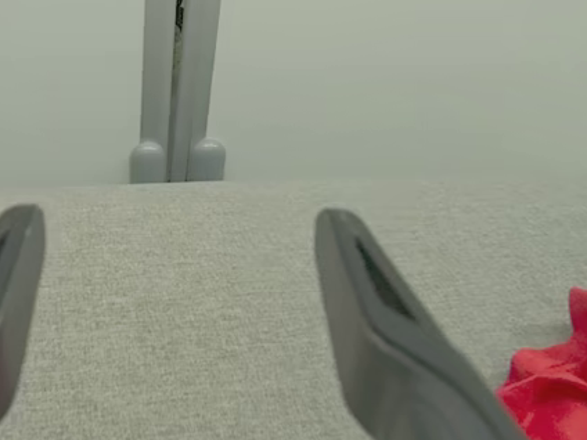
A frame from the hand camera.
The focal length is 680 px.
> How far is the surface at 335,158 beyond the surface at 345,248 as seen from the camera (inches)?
28.5
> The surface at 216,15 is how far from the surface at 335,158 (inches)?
9.1
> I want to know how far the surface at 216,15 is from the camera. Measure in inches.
26.9
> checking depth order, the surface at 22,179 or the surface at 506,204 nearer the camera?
surface at 506,204
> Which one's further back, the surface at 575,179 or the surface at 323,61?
surface at 323,61
